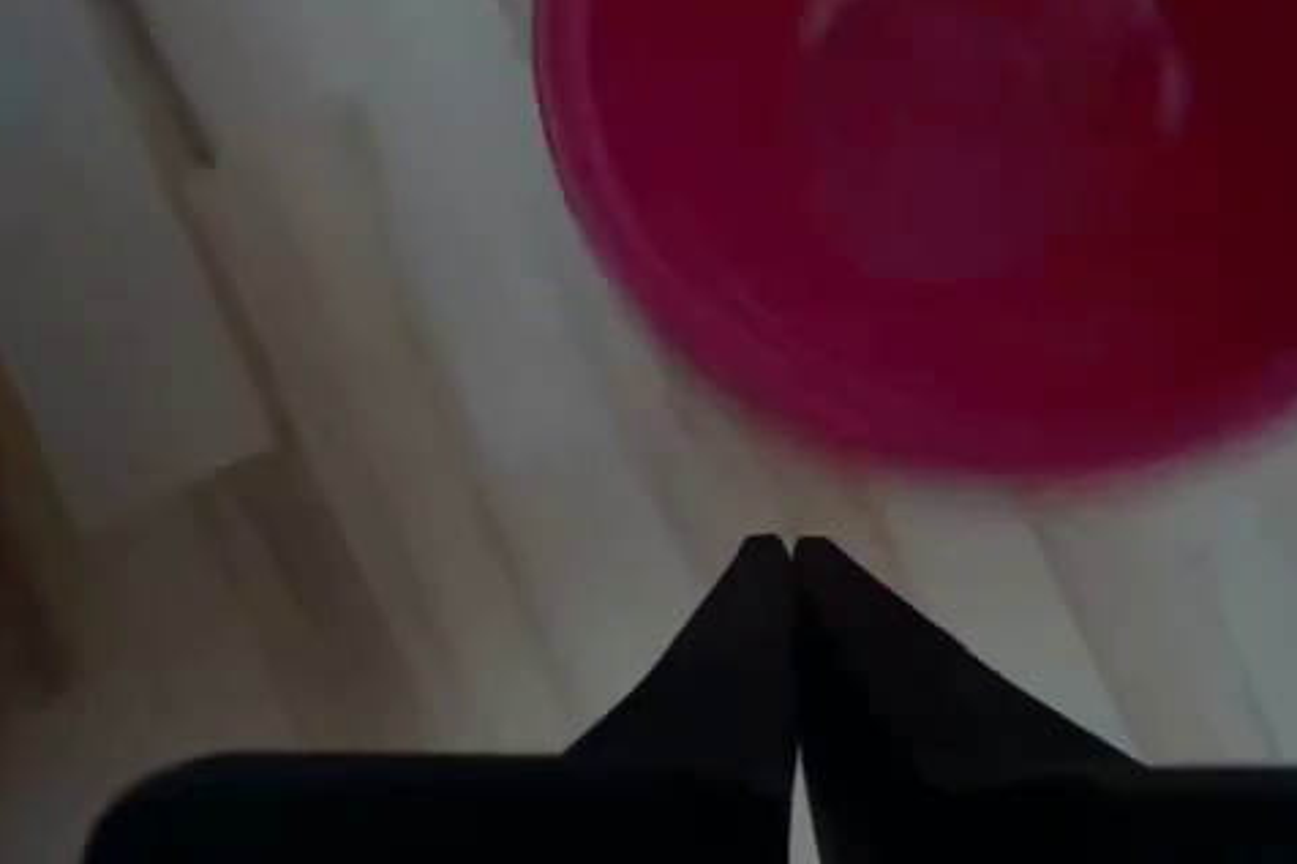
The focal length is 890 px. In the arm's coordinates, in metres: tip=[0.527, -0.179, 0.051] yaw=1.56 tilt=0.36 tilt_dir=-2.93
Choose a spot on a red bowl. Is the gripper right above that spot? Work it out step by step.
Red bowl: pixel (1025, 186)
Spot straight below the gripper: (784, 530)
Offset right in the picture ≈ 0.038 m
Offset up in the picture ≈ 0.056 m
Picture right, in the arm's axes = (cos(yaw), sin(yaw)) = (cos(1.56), sin(1.56)) = (0.011, 1.000)
Picture up, in the arm's axes = (-sin(yaw), cos(yaw)) = (-1.000, 0.011)
Move = offset right × picture right + offset up × picture up = 0.038 × (0.011, 1.000) + 0.056 × (-1.000, 0.011) = (-0.056, 0.039) m
Target = tip + move = (0.527, -0.179) + (-0.056, 0.039) = (0.471, -0.140) m
Distance to move = √((-0.056)² + 0.039²) = 0.068 m
Lined up (within 0.02 m)? 0.068 ≥ 0.02, so no
